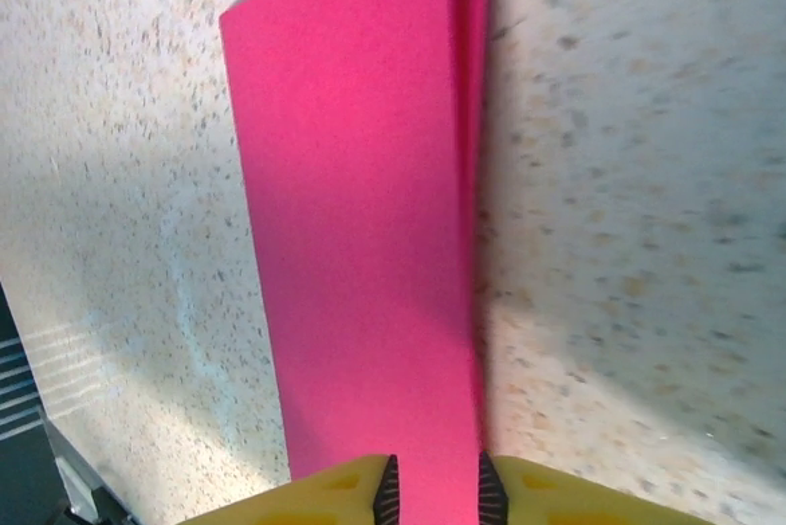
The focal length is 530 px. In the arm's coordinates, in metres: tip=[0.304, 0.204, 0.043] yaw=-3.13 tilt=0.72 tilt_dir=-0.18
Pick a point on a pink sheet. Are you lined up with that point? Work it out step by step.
Pink sheet: at (356, 70)
Spot straight below the gripper: (541, 396)
Offset right in the image ≈ -0.051 m
Offset up in the image ≈ 0.071 m
Image right, in the arm's axes = (cos(yaw), sin(yaw)) = (cos(-3.13), sin(-3.13)) = (-1.000, -0.012)
Image up, in the arm's axes = (-sin(yaw), cos(yaw)) = (0.012, -1.000)
Move = offset right · image right + offset up · image up = -0.051 · (-1.000, -0.012) + 0.071 · (0.012, -1.000) = (0.052, -0.070) m
Goal = tip + move = (0.304, 0.204) + (0.052, -0.070) = (0.356, 0.134) m
Distance to move = √(0.052² + (-0.070)²) = 0.087 m
Lined up (within 0.02 m)? 0.087 ≥ 0.02, so no
